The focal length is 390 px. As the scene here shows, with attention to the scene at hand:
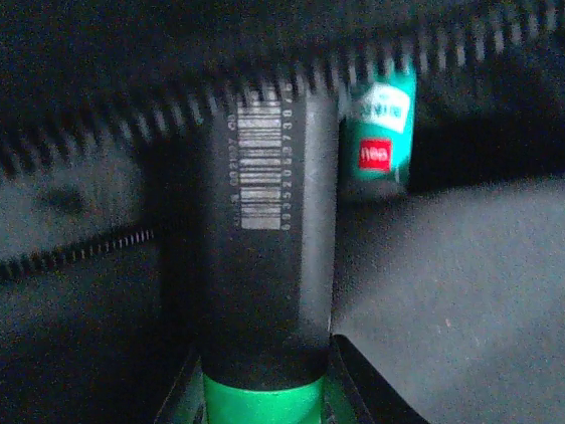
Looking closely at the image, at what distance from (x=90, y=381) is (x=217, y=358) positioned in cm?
3.0

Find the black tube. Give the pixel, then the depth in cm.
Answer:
[266,245], 7.0 cm

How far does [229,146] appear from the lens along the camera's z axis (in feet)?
0.22

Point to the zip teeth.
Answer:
(96, 150)

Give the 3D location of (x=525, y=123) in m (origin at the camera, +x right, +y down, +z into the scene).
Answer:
(0.080, -0.029, 0.133)

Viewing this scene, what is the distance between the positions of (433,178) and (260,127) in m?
0.08

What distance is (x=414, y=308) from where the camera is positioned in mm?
106

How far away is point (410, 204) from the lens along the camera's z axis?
0.336 feet

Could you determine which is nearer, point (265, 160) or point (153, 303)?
point (265, 160)

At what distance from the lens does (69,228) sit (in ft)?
0.27

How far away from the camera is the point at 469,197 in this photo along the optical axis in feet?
0.34

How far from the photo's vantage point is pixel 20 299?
77mm

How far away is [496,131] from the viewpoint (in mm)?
132

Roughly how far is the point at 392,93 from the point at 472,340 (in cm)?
7.2

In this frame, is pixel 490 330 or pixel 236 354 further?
pixel 490 330

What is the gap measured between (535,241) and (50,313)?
121mm

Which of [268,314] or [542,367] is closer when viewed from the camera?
[268,314]

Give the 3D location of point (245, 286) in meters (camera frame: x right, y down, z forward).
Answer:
(-0.007, 0.014, 0.072)

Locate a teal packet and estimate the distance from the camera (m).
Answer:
[379,135], 0.112 m

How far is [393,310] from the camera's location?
10.6 cm
